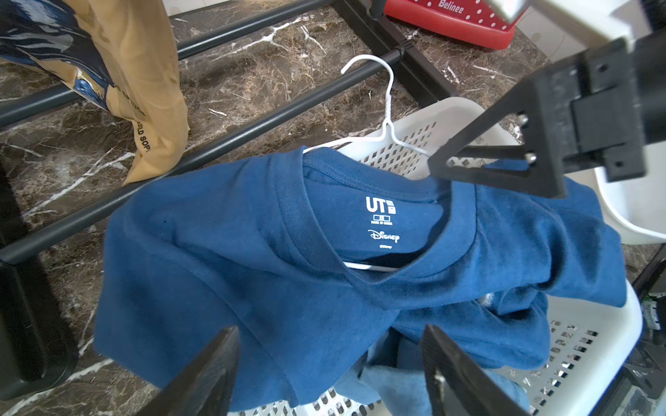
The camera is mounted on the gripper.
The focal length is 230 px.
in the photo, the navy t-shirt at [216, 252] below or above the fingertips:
Above
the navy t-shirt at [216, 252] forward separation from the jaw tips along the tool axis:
63 mm
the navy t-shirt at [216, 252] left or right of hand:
Left
